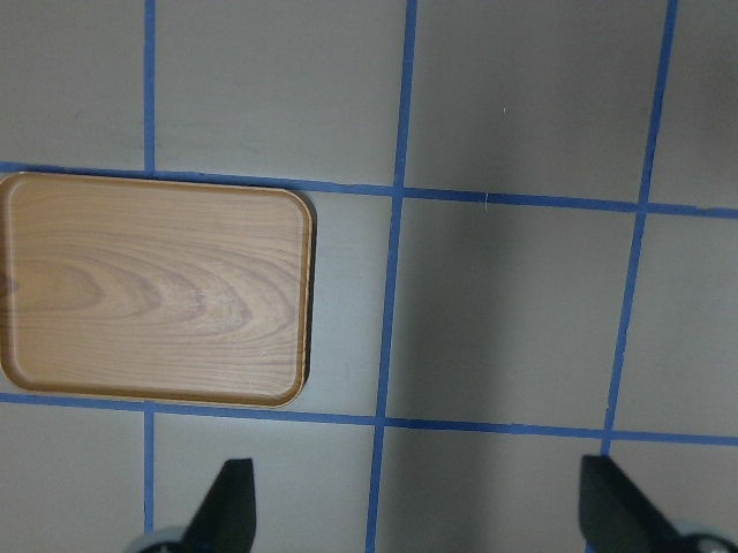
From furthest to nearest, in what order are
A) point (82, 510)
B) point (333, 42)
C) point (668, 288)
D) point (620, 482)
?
point (82, 510), point (668, 288), point (333, 42), point (620, 482)

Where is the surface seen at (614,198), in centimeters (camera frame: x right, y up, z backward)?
(23.6, 7.6, -52.5)

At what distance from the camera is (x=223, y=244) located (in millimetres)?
528

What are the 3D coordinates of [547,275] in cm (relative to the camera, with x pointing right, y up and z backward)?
(17.4, 0.0, -53.7)

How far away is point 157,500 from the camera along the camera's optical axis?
573 mm

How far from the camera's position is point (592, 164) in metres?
0.519

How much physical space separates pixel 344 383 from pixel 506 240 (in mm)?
221

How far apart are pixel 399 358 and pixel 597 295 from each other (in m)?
0.211

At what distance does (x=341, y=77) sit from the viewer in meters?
0.505

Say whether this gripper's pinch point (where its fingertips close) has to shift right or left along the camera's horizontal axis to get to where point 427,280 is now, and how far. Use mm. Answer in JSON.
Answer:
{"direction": "right", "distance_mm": 42}

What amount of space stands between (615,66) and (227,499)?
52.6cm

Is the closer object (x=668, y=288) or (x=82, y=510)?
(x=668, y=288)

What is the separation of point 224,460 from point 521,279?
364 millimetres

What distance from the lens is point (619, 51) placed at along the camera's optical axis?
50.3 centimetres

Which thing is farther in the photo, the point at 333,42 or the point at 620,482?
the point at 333,42

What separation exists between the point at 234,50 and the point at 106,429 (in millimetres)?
407

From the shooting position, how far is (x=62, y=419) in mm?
557

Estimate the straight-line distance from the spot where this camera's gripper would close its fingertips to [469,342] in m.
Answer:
0.396

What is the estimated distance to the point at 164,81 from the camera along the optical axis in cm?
50.5

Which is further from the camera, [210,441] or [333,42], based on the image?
[210,441]

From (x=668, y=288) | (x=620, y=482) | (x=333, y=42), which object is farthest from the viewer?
(x=668, y=288)

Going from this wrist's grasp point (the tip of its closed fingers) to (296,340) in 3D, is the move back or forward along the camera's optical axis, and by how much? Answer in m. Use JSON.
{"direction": "forward", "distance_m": 0.383}

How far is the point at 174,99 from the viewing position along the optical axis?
0.508 metres

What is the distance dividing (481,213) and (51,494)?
0.544 m

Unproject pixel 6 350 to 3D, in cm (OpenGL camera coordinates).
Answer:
(-37.4, -7.7, -54.0)

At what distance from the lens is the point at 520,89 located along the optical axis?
0.508m

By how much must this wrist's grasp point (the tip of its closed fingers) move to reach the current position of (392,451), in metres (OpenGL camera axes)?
(0.008, -0.128, -0.405)
